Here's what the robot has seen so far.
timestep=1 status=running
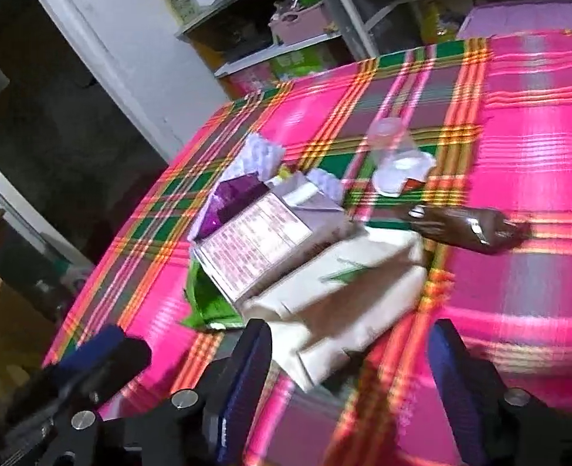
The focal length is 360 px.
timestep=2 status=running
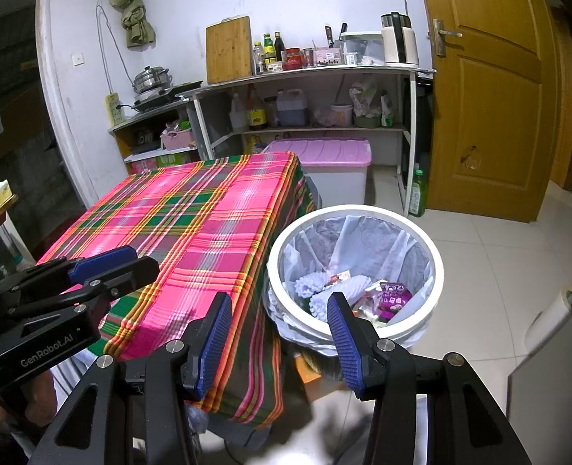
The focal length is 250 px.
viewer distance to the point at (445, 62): 28 inches
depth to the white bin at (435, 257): 12 inches
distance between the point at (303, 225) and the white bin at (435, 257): 8 inches
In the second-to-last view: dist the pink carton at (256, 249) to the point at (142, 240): 13 inches
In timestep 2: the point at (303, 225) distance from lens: 15 inches
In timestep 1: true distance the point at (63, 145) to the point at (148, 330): 122 inches
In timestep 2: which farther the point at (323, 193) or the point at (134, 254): the point at (323, 193)
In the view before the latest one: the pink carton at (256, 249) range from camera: 7 inches
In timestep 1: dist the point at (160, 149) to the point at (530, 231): 59 inches
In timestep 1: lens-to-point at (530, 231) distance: 6 inches
